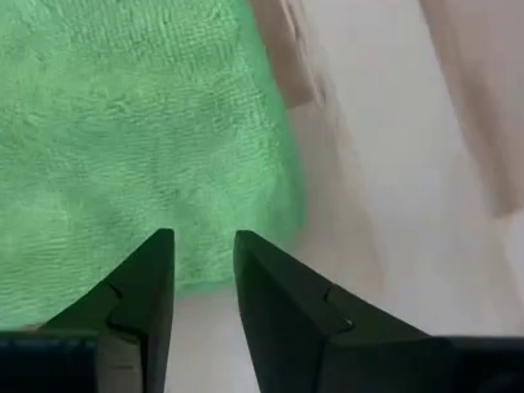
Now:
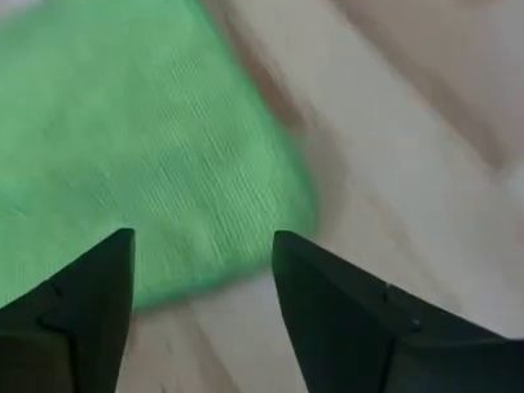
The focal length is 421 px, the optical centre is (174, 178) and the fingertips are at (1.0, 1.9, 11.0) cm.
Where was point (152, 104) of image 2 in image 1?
[110, 21]
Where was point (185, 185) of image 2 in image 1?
[145, 161]
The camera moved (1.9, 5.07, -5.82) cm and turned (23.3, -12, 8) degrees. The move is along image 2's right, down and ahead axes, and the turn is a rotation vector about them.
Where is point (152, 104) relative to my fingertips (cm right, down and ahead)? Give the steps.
Match in image 1: (110, 21)
Lens distortion: small
Without the rotation = (110, 21) rotated by (-23.3, 12, -8) degrees = (193, 203)
Disparity in y = 203 - 104 = 99 px
Pixels from centre = 203 - 178 = 25 px
Depth = (focal length × move down - pixels from centre × move ahead) / disparity = (421 × 5.07 - 25 × (-5.82)) / 99 = (2134.47 - (-145.5)) / 99 = 2279.97 / 99 = 23.0 cm
Right of the camera = (x - centre x) × depth / focal length = (152 - 174) × 23.0 / 421 = -1.2 cm
Down from the camera = (y - centre y) × depth / focal length = (104 - 178) × 23.0 / 421 = -4.0 cm
From the fingertips = (right, down, depth) - fingertips = (-1.2, -4.0, 23.0) - (1.0, 1.9, 11.0) = (-2.2, -5.9, 12.0) cm
Would closing now pinch that exact spot? no
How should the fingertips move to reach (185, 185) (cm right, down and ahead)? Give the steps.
Match in image 1: (145, 161)
Lens distortion: small
Without the rotation = (145, 161) rotated by (-23.3, 12, -8) degrees = (246, 338)
Disparity in y = 338 - 185 = 153 px
Pixels from centre = 338 - 178 = 160 px
Depth = (focal length × move down - pixels from centre × move ahead) / disparity = (421 × 5.07 - 160 × (-5.82)) / 153 = (2134.47 - (-931.2)) / 153 = 3065.67 / 153 = 20.0 cm
Right of the camera = (x - centre x) × depth / focal length = (185 - 174) × 20.0 / 421 = 0.5 cm
Down from the camera = (y - centre y) × depth / focal length = (185 - 178) × 20.0 / 421 = 0.3 cm
From the fingertips = (right, down, depth) - fingertips = (0.5, 0.3, 20.0) - (1.0, 1.9, 11.0) = (-0.5, -1.6, 9.0) cm
Would closing now pinch that exact spot? no
